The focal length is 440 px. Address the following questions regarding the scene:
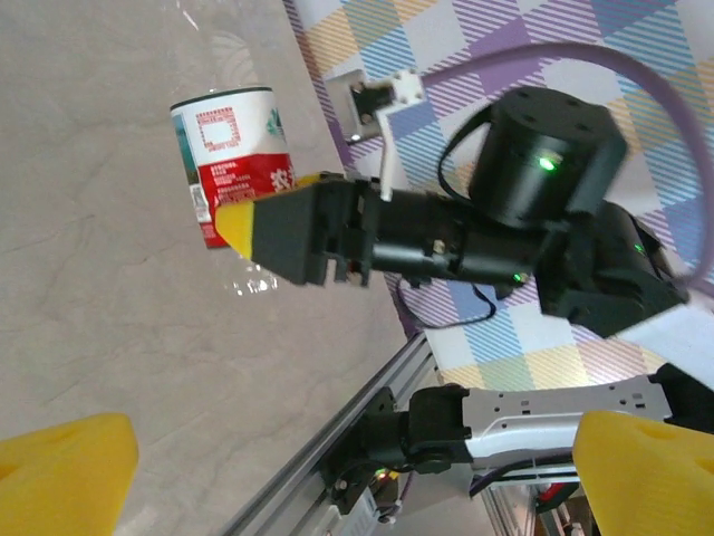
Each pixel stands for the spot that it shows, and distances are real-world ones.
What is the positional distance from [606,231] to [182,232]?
1.172ft

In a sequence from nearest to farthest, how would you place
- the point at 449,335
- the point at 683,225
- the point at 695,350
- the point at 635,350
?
the point at 695,350 → the point at 683,225 → the point at 635,350 → the point at 449,335

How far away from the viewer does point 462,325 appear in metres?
0.815

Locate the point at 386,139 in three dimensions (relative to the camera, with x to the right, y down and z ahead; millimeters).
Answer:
(21, -77, 258)

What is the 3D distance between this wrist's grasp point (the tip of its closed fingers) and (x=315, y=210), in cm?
16.8

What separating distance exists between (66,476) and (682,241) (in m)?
0.787

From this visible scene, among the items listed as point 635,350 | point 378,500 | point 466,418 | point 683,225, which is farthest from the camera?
point 635,350

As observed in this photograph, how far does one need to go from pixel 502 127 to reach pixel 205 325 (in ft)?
1.026

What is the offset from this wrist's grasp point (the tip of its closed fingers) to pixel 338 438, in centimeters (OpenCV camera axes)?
(-1.5, 16.7, 43.1)

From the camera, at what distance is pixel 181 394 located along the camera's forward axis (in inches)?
14.58

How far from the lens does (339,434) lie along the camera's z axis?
528 mm

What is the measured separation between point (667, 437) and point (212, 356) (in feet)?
1.263

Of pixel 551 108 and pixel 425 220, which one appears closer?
pixel 551 108

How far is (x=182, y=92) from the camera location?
1.577ft

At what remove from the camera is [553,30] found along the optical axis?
0.659 meters

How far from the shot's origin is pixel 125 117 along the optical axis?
406mm

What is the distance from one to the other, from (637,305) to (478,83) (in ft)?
1.868

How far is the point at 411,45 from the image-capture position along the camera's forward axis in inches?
29.69

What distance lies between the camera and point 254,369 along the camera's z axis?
44.9 cm

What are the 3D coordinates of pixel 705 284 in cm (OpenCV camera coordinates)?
(25.9, 1.1, 31.6)

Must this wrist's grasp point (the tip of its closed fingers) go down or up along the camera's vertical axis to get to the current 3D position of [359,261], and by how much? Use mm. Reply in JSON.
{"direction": "up", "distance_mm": 40}

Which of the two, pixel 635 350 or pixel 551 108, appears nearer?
pixel 551 108

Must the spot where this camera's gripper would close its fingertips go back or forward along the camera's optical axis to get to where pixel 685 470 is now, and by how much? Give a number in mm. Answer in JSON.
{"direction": "back", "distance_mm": 28}

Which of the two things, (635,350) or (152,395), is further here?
(635,350)

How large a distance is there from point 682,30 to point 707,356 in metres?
0.517

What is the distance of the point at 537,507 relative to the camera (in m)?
1.117

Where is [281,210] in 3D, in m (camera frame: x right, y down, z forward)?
(-0.038, -0.033, 0.243)
